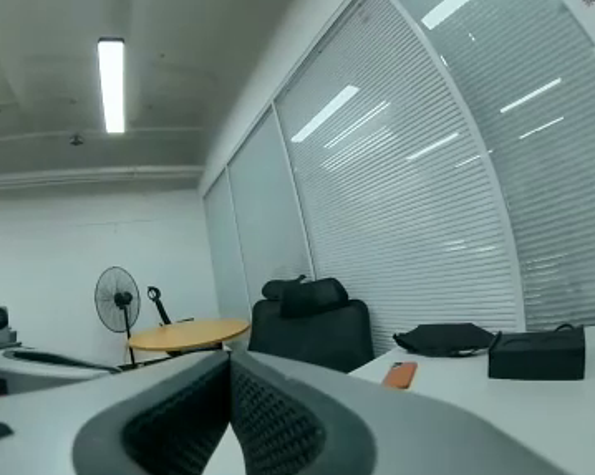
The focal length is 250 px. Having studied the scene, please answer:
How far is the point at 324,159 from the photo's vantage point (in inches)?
56.37

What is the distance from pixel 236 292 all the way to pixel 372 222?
190.4 centimetres

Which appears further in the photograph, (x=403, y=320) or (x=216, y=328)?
(x=216, y=328)

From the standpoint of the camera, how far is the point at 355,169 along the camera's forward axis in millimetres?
1265

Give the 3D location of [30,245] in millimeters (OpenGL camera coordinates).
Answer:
(-3574, -139, -2182)

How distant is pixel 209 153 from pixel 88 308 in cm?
265.4

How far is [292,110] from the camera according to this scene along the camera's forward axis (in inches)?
62.75

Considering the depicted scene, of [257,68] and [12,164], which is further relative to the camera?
[12,164]

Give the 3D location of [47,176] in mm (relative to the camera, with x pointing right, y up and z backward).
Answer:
(-2971, 765, -2012)

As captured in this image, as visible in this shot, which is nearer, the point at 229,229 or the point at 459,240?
the point at 459,240

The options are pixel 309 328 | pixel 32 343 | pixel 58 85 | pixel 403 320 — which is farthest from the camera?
pixel 32 343

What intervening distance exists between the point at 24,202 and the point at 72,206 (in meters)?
0.818

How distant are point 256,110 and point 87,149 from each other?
108.48 inches

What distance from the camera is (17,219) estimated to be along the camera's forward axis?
212.7 cm

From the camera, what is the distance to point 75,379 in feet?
0.301

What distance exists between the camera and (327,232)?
147.6 centimetres

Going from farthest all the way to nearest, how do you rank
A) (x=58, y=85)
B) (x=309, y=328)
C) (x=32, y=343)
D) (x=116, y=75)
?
(x=32, y=343) → (x=58, y=85) → (x=116, y=75) → (x=309, y=328)

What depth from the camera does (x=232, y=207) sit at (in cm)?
254.5

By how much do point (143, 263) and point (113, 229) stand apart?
669 mm

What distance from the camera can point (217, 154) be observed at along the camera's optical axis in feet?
8.982

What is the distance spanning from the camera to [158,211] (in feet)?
10.404

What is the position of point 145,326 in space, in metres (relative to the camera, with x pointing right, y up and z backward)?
(-1.941, -1.212, -2.759)

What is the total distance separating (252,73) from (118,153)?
2425 millimetres
